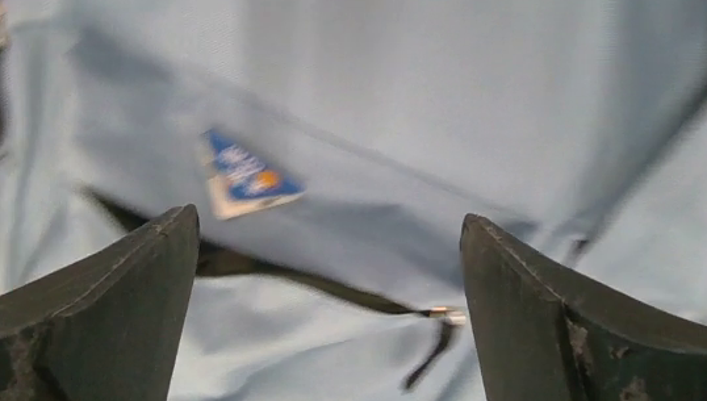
From the viewpoint of this photo, the surface at (496, 313) is 12.0 centimeters away.
Relative to the camera, the surface at (343, 217) sits at a depth of 25.8 centimeters.
The depth at the surface at (53, 375) is 7.7 centimeters.
From the surface at (321, 133) to the surface at (53, 375) it is 18.9 centimeters.
